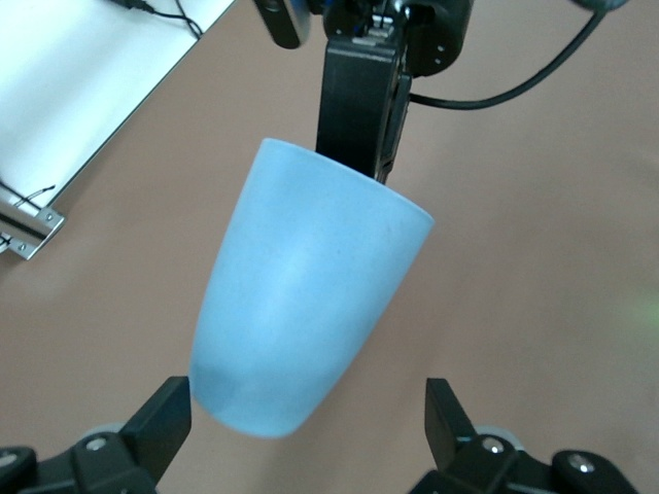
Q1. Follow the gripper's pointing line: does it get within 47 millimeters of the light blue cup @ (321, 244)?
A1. No.

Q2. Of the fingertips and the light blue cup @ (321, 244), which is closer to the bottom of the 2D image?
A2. The fingertips.

